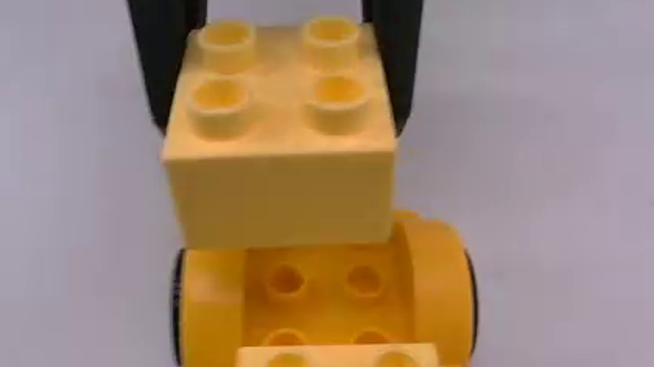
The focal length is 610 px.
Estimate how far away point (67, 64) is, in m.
0.213
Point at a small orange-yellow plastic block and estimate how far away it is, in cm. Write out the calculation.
Position in the image: (279, 145)
Edge pixels: (166, 138), (393, 127)
Size in pixels = √((393 - 166)² + (138 - 127)²) = 227 px
Physical size ≈ 3.1 cm
Distance = focal length · physical size / size in pixels = 610 · 3.1 / 227 = 8.3 cm
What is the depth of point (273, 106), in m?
0.089
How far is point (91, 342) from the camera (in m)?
0.140
